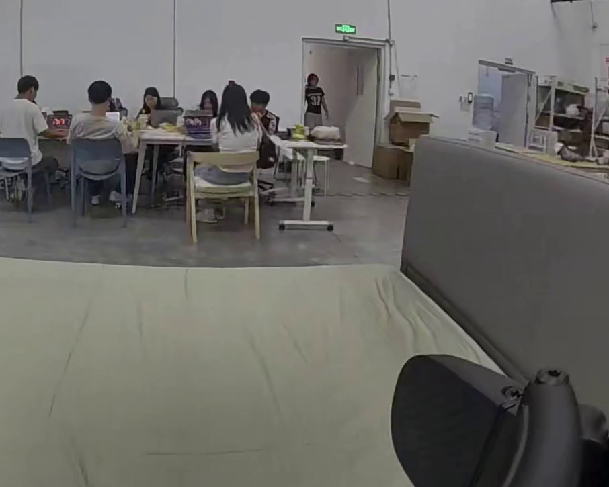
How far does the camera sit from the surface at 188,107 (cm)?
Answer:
Around 531 cm.
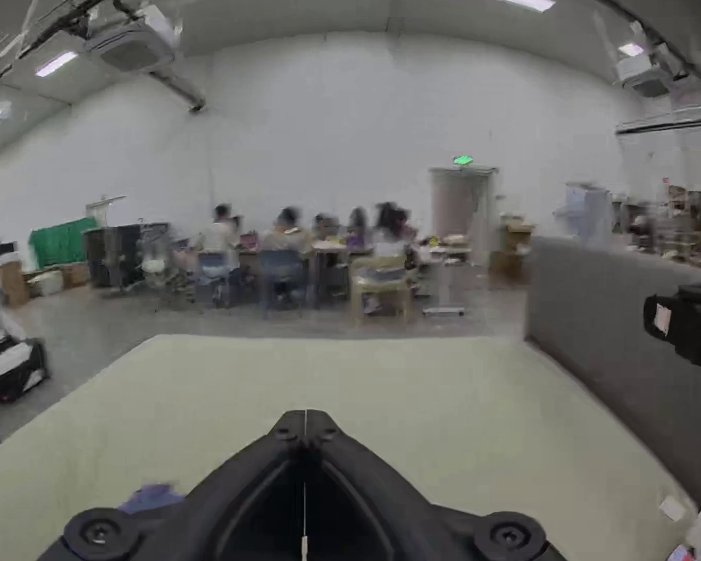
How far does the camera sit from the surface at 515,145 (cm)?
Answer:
Around 563 cm.
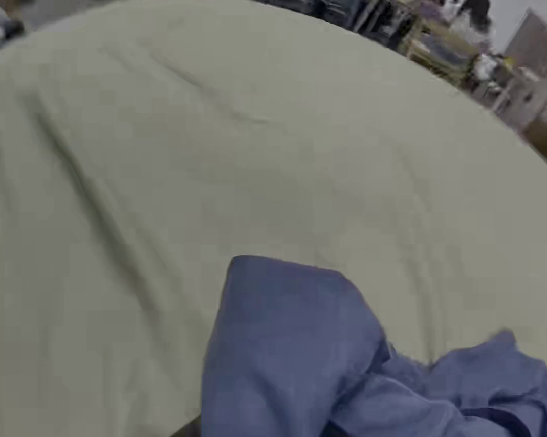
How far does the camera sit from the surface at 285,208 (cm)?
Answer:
Around 26 cm.
